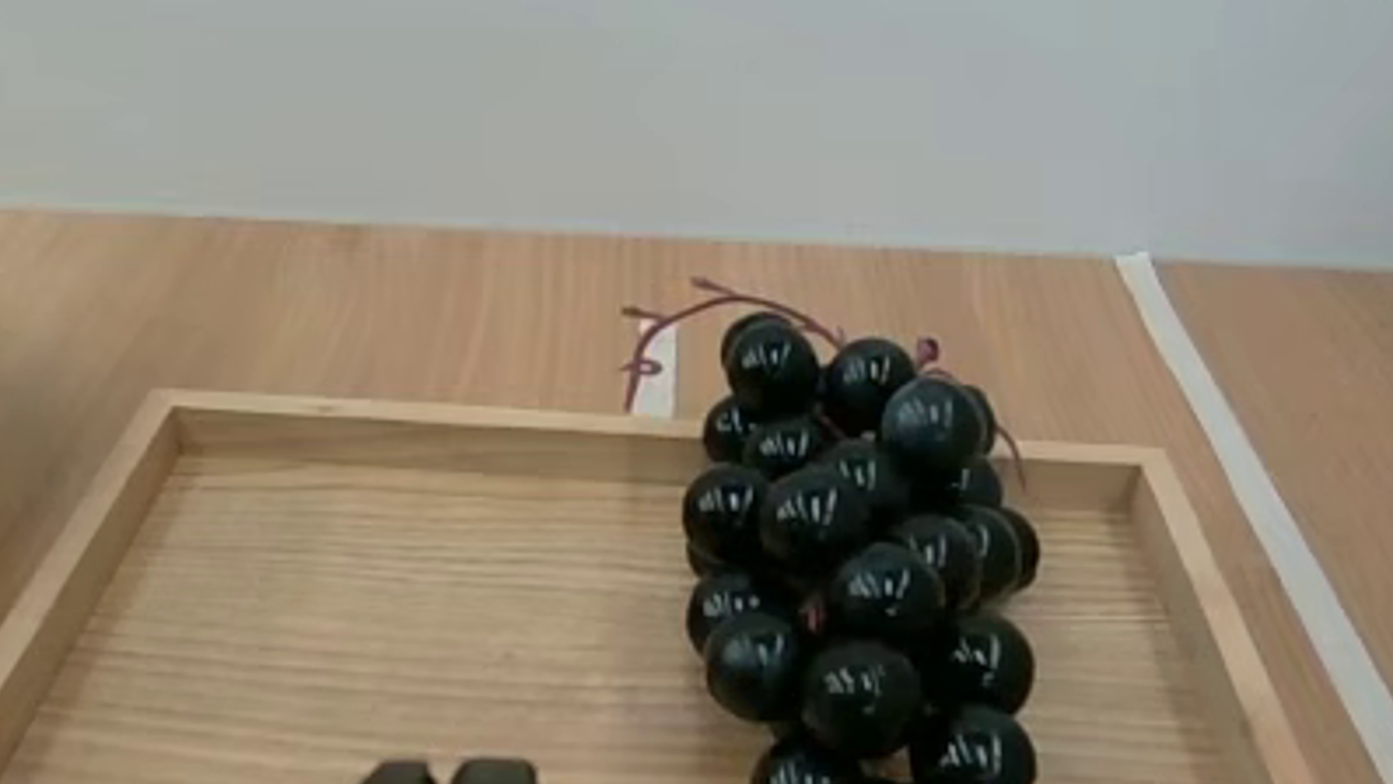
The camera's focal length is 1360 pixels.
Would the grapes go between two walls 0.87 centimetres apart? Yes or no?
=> no
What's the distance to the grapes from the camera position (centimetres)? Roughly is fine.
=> Approximately 24 centimetres.
